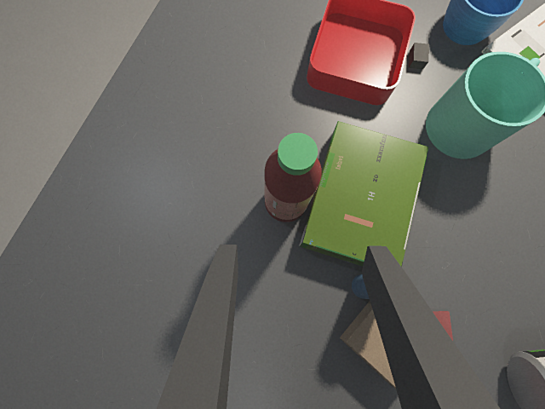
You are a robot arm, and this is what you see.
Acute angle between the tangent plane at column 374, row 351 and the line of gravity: 90 deg
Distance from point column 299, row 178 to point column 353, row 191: 124 millimeters
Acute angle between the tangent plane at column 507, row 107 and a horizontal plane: 90 deg
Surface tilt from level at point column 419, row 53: 0 deg
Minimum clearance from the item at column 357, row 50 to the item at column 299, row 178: 129 millimeters
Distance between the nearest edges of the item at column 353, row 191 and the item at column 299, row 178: 5 millimeters
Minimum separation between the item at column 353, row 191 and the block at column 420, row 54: 119 millimeters
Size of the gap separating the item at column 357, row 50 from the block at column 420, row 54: 11 millimeters
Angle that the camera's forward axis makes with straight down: 14 deg
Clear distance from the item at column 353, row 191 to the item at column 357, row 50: 53 millimeters
